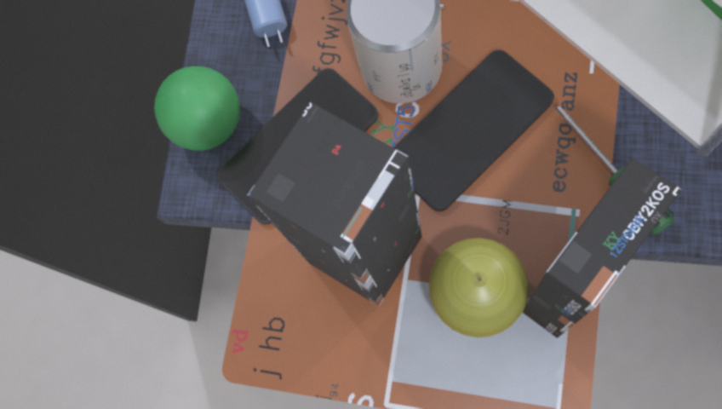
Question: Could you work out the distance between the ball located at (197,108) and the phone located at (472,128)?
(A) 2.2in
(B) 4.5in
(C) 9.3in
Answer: C

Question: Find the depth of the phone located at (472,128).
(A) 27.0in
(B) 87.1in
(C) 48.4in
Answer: A

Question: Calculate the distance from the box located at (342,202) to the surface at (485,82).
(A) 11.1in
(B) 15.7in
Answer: A

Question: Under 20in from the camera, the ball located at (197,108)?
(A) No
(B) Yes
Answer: A

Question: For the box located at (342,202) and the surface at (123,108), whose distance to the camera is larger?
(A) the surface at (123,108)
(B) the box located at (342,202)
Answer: A

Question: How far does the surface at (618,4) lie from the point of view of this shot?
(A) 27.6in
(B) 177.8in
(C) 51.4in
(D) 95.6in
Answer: A

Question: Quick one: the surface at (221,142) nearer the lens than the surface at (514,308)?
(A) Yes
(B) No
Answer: B

